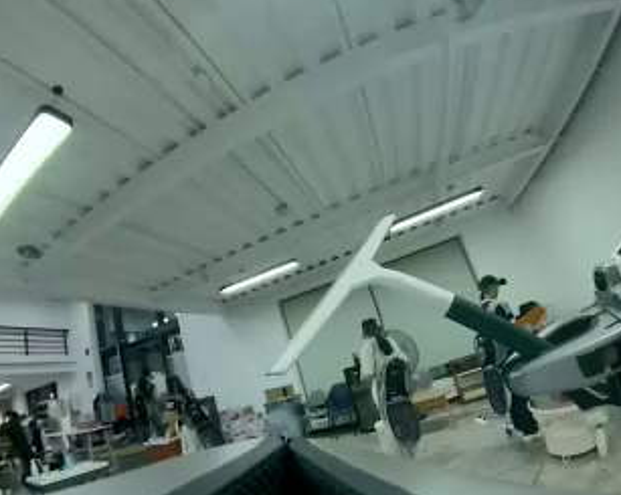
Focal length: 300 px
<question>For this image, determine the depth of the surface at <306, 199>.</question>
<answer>approx. 3.30 meters</answer>
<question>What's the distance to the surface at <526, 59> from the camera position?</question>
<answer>approx. 2.08 meters</answer>
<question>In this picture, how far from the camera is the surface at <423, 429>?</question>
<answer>approx. 3.66 meters</answer>
